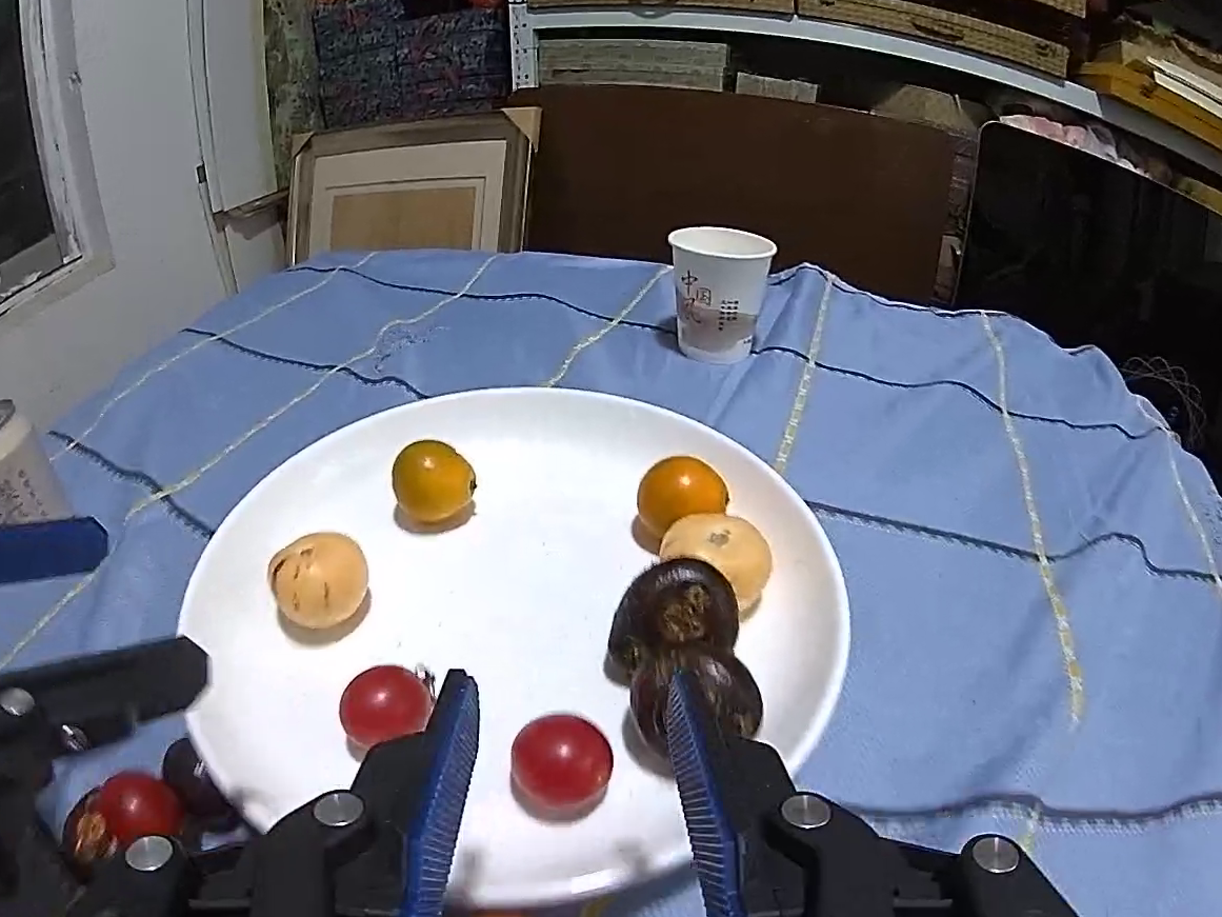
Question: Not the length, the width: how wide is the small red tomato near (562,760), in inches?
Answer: 1.2

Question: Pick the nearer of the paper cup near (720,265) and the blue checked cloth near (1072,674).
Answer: blue checked cloth

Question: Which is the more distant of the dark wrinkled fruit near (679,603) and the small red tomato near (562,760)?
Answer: dark wrinkled fruit

